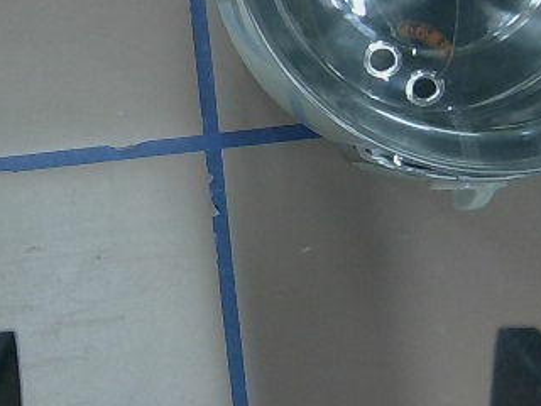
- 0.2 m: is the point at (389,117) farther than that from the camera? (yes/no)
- yes
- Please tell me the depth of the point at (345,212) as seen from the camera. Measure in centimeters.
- 50 cm
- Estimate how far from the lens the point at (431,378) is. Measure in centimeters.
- 52 cm
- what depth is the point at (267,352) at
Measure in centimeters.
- 51 cm
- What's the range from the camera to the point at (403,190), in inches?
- 20 in
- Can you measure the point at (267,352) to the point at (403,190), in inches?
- 5 in
